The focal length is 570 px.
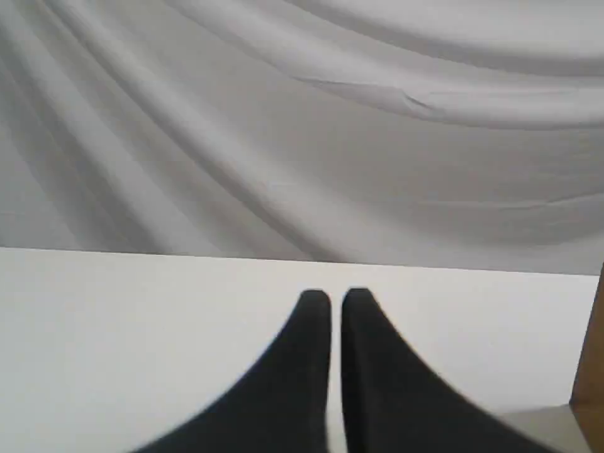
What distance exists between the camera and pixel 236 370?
0.53m

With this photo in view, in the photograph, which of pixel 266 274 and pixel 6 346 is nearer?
pixel 6 346

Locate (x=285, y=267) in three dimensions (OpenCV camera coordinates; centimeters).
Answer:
(-2.1, 5.2, 72.9)

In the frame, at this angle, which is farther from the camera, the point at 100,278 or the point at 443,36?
the point at 443,36

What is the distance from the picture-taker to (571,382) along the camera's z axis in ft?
1.66

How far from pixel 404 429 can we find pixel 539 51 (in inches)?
46.39

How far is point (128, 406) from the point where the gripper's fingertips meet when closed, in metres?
0.41

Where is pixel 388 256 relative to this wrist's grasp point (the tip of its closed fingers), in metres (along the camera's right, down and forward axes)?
(0.197, 0.048, 1.213)

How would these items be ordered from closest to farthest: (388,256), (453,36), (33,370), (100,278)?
(33,370) < (100,278) < (453,36) < (388,256)

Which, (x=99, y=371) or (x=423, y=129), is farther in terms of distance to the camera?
(x=423, y=129)

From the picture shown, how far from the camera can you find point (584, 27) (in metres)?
1.06

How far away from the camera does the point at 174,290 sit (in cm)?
67.0

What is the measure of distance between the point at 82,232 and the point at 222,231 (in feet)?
1.01

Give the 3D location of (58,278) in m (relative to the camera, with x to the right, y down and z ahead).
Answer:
(-0.289, 0.061, 0.700)

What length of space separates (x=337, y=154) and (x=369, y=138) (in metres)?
0.08

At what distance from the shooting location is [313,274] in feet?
2.34

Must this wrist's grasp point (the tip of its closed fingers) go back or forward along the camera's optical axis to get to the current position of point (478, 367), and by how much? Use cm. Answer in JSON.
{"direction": "forward", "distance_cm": 40.5}

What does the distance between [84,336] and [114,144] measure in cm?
72.3

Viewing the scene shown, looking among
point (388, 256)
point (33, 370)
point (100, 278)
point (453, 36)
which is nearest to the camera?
point (33, 370)

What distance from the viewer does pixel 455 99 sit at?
3.747 feet

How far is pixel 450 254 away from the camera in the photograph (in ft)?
4.41

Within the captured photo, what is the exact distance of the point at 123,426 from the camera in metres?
0.46

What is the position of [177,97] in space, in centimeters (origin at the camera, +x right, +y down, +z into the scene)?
(-25.7, -26.6, 117.2)

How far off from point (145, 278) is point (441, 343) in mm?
356

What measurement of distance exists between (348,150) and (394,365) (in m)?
1.15

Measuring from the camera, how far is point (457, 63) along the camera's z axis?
110.8cm

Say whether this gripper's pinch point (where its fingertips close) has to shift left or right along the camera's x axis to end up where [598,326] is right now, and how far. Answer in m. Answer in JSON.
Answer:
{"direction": "right", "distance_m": 0.217}
